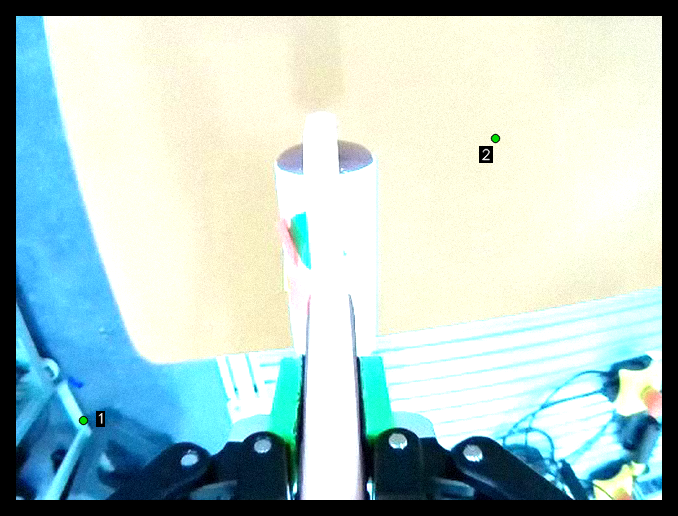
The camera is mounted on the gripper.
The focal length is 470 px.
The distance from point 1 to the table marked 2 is 160.2 cm.
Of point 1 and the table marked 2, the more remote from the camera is point 1.
